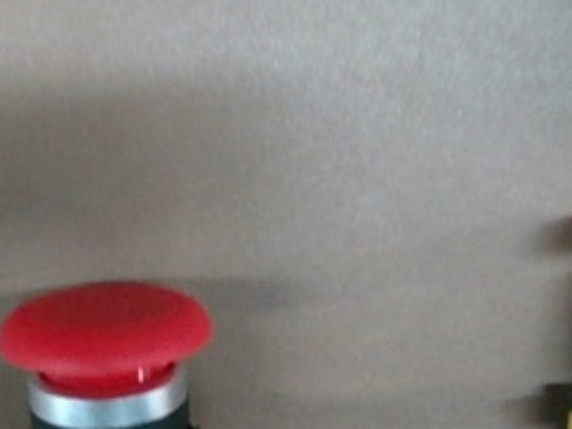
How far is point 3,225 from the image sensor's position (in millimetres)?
164

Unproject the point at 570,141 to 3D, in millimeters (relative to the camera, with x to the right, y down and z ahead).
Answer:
(55, -14, 176)

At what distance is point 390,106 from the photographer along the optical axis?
0.17 meters

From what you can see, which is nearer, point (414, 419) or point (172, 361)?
point (172, 361)

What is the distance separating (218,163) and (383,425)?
6.4 centimetres

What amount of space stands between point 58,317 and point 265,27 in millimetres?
68

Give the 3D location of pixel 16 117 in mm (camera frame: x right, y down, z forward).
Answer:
(-53, -19, 161)

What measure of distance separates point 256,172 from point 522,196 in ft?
0.17

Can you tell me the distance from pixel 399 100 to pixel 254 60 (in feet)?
0.10

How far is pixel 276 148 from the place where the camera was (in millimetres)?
169

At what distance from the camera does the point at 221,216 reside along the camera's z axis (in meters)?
0.17

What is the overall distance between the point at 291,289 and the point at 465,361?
0.04 meters

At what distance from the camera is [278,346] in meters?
0.17

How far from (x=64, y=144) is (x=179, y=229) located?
0.03 m

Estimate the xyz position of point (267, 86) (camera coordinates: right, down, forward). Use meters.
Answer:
(-0.004, -0.025, 0.167)

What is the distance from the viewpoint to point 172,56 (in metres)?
0.16

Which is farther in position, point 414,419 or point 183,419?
point 414,419

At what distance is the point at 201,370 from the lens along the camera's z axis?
17.3 centimetres

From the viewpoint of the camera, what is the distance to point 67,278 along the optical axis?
16.7 cm

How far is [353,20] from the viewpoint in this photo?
0.548 ft
